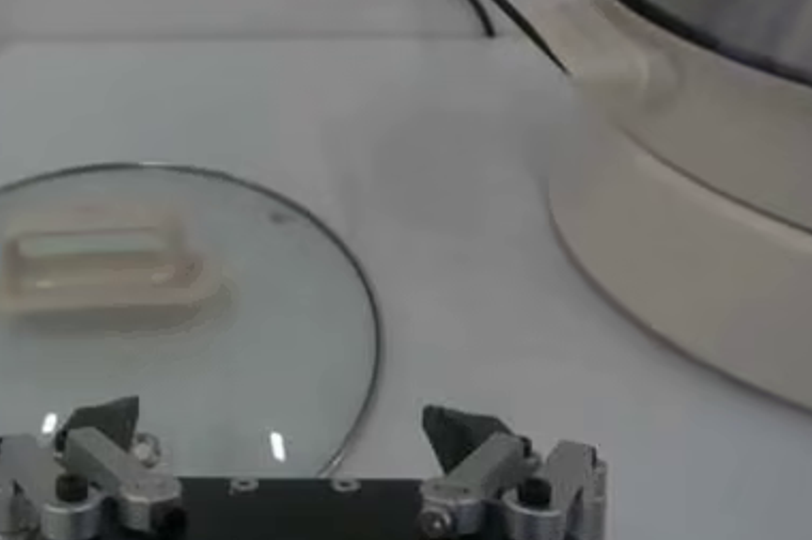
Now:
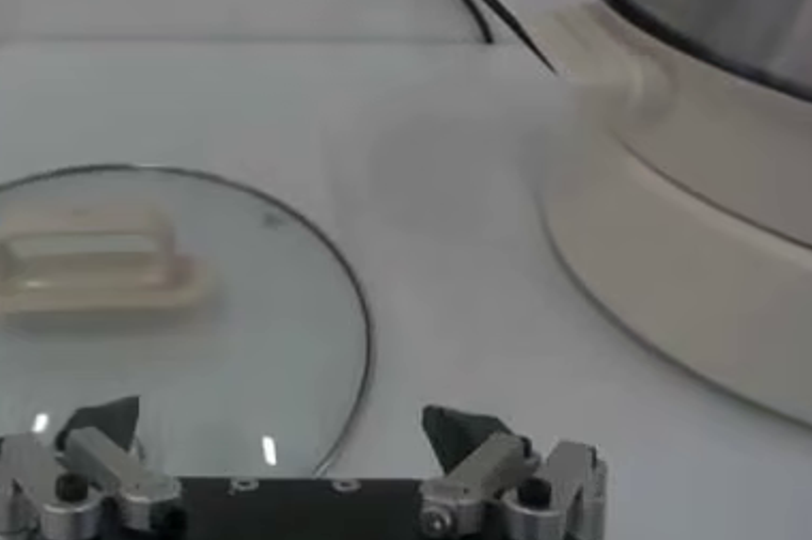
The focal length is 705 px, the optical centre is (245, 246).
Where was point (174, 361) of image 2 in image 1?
[183, 359]
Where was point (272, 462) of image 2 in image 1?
[281, 458]
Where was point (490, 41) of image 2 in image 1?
[492, 34]
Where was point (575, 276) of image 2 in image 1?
[583, 269]
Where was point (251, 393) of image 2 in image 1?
[261, 390]
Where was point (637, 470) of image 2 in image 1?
[649, 461]
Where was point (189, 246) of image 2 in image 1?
[196, 244]
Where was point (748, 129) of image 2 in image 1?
[756, 118]
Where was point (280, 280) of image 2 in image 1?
[288, 277]
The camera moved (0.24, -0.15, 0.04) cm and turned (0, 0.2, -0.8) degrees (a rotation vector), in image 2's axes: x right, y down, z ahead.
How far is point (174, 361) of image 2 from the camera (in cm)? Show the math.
Same point in image 1: (183, 359)
Lens distortion: small
Corrected for the turn = (183, 359) rotated by (0, -0.2, 0.8) degrees = (179, 358)
Disparity in x = 179 − 174 = 5 px, too small to triangulate
Depth by eye ≈ 33.9 cm
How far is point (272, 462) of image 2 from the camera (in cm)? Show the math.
Same point in image 1: (281, 458)
Lens distortion: small
Corrected for the turn = (281, 458) rotated by (0, -0.2, 0.8) degrees = (276, 458)
Disparity in x = 276 − 272 = 4 px, too small to triangulate
Depth by eye ≈ 29.9 cm
